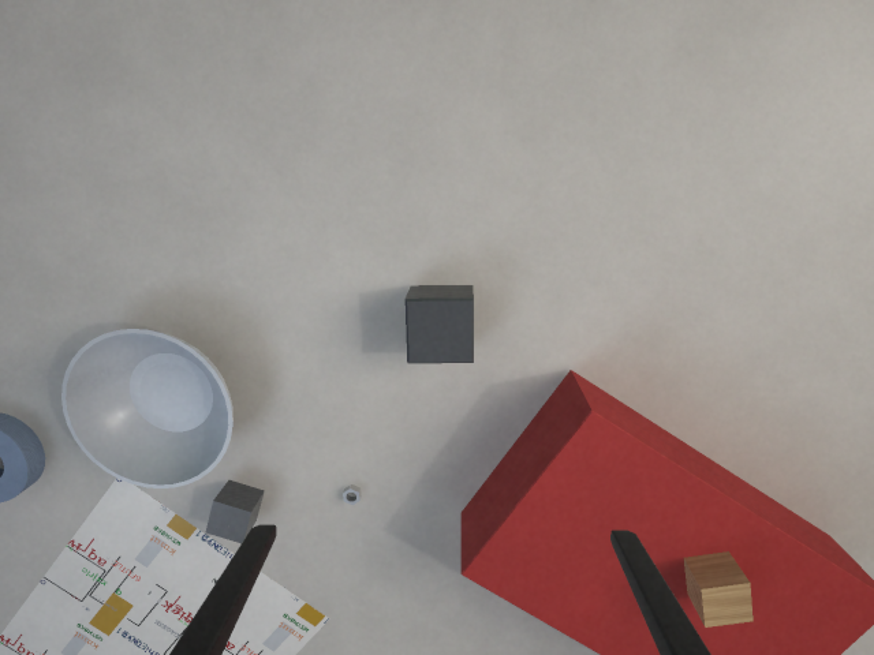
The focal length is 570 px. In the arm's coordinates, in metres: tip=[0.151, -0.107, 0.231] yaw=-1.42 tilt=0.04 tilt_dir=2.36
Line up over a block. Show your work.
Block: at (440, 324)
Going straight down, the gripper lands at: (455, 316)
Gap right in the picture: about -0.010 m
Gap up in the picture: about -0.005 m
Picture right, in the arm's axes = (cos(yaw), sin(yaw)) = (cos(-1.42), sin(-1.42)) = (0.150, -0.989)
Picture up, in the arm's axes = (-sin(yaw), cos(yaw)) = (0.989, 0.150)
Move = gap right * picture right + gap up * picture up = -0.010 * (0.150, -0.989) + (-0.005) * (0.989, 0.150) = (-0.006, 0.009) m
New position = tip + move = (0.151, -0.107) + (-0.006, 0.009) = (0.145, -0.098) m
Length of the move = sqrt((-0.006)^2 + 0.009^2) = 0.011 m
Already lined up (within 0.02 m)? 0.011 < 0.02, so yes
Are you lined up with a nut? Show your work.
Nut: at (350, 498)
Going straight down, the gripper lands at: (455, 316)
Gap right in the picture: about -0.080 m
Gap up in the picture: about -0.160 m
Picture right, in the arm's axes = (cos(yaw), sin(yaw)) = (cos(-1.42), sin(-1.42)) = (0.150, -0.989)
Picture up, in the arm's axes = (-sin(yaw), cos(yaw)) = (0.989, 0.150)
Move = gap right * picture right + gap up * picture up = -0.080 * (0.150, -0.989) + (-0.160) * (0.989, 0.150) = (-0.170, 0.055) m
New position = tip + move = (0.151, -0.107) + (-0.170, 0.055) = (-0.019, -0.052) m
Length of the move = sqrt((-0.170)^2 + 0.055^2) = 0.179 m
Lined up (within 0.02 m)? 0.179 >= 0.02, so no
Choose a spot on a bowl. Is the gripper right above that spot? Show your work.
Bowl: at (148, 408)
Going straight down, the gripper lands at: (455, 316)
Gap right in the picture: about -0.232 m
Gap up in the picture: about -0.087 m
Picture right, in the arm's axes = (cos(yaw), sin(yaw)) = (cos(-1.42), sin(-1.42)) = (0.150, -0.989)
Picture up, in the arm's axes = (-sin(yaw), cos(yaw)) = (0.989, 0.150)
Move = gap right * picture right + gap up * picture up = -0.232 * (0.150, -0.989) + (-0.087) * (0.989, 0.150) = (-0.121, 0.216) m
New position = tip + move = (0.151, -0.107) + (-0.121, 0.216) = (0.030, 0.109) m
Length of the move = sqrt((-0.121)^2 + 0.216^2) = 0.248 m
Lined up (within 0.02 m)? 0.248 >= 0.02, so no
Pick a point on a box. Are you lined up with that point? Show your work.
Box: at (676, 516)
Going straight down, the gripper lands at: (455, 316)
Gap right in the picture: about 0.142 m
Gap up in the picture: about -0.120 m
Picture right, in the arm's axes = (cos(yaw), sin(yaw)) = (cos(-1.42), sin(-1.42)) = (0.150, -0.989)
Picture up, in the arm's axes = (-sin(yaw), cos(yaw)) = (0.989, 0.150)
Move = gap right * picture right + gap up * picture up = 0.142 * (0.150, -0.989) + (-0.120) * (0.989, 0.150) = (-0.097, -0.158) m
New position = tip + move = (0.151, -0.107) + (-0.097, -0.158) = (0.054, -0.265) m
Length of the move = sqrt((-0.097)^2 + (-0.158)^2) = 0.185 m
Lined up (within 0.02 m)? 0.185 >= 0.02, so no
